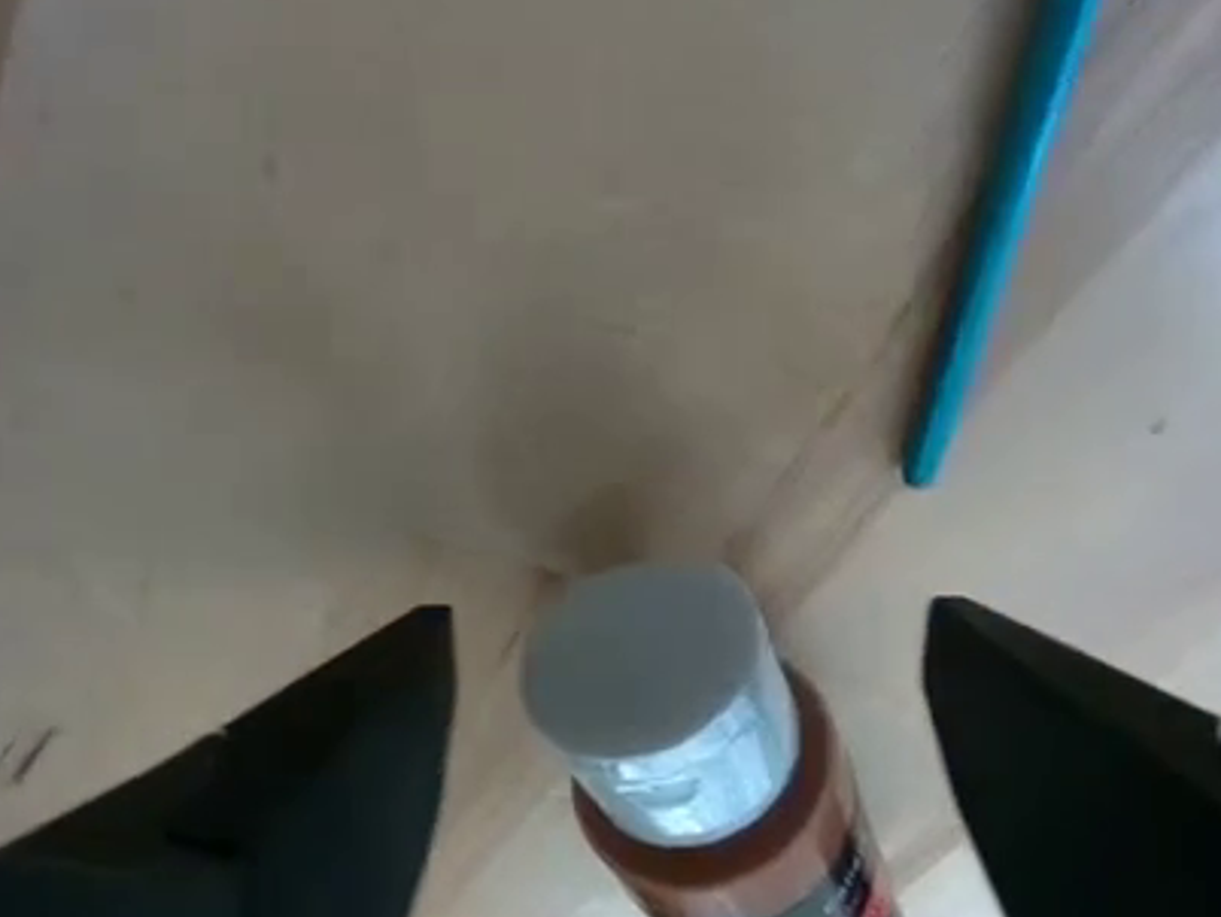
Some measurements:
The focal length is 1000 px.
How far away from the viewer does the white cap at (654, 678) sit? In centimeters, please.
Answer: 10.2 centimeters
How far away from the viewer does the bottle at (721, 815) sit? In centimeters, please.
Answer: 10.8 centimeters
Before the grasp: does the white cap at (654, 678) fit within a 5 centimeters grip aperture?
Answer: Yes
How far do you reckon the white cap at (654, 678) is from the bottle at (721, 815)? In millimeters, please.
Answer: 19 millimeters
